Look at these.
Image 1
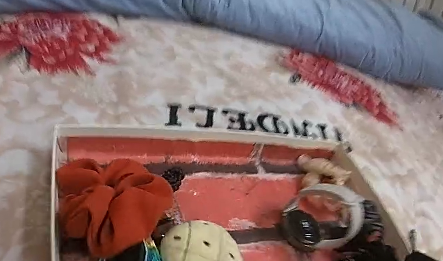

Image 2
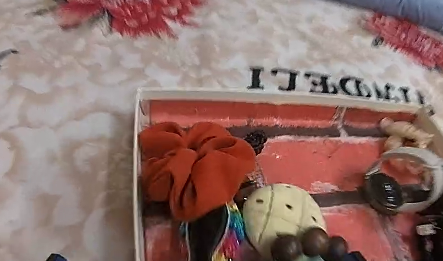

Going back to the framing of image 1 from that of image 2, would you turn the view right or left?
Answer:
right
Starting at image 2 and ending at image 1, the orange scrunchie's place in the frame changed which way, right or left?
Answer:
left
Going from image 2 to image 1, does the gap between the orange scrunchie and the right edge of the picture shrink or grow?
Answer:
grow
